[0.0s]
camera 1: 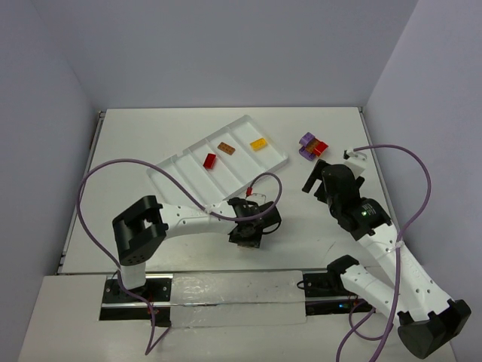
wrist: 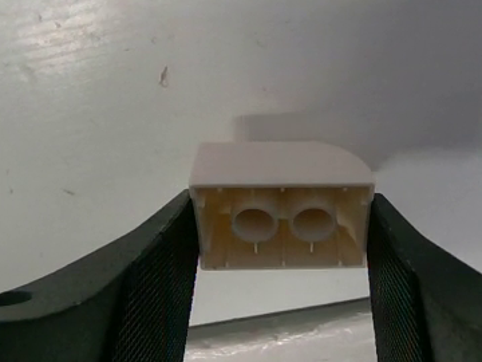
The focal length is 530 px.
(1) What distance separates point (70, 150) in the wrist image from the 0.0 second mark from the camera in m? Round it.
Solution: 0.18 m
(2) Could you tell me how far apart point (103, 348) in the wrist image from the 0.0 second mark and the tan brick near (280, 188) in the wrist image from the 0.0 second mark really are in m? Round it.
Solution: 0.07 m
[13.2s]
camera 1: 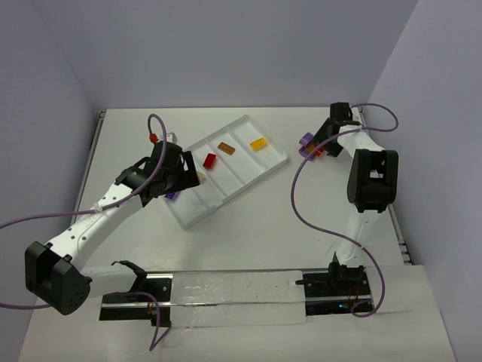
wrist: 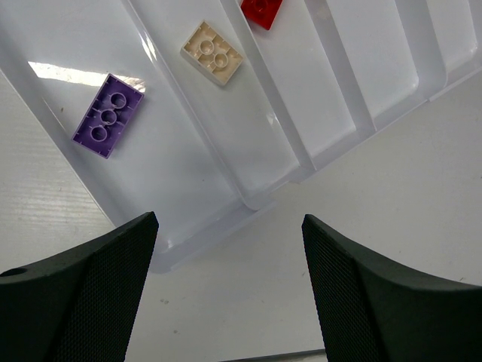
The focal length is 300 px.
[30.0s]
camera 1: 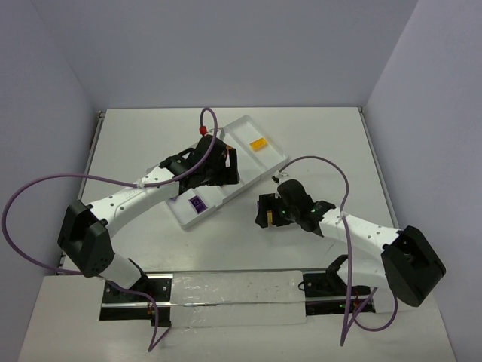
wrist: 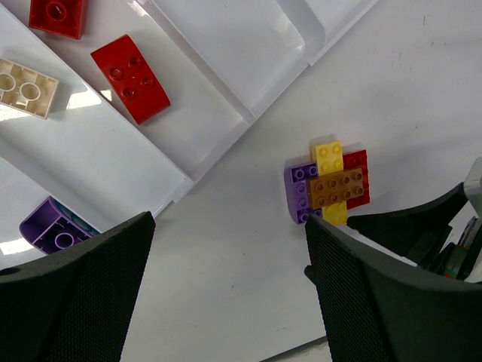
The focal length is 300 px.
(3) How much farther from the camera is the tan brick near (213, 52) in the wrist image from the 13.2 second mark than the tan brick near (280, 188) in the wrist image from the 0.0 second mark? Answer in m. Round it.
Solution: 0.12 m
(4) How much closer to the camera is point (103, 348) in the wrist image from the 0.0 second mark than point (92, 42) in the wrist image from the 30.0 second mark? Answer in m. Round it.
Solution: 0.16 m
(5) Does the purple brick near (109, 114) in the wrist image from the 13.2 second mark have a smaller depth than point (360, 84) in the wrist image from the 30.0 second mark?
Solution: yes
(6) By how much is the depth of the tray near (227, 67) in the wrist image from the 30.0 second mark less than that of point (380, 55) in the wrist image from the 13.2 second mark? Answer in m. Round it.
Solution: 0.05 m
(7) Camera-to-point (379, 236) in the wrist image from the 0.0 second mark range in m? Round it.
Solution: 0.12 m
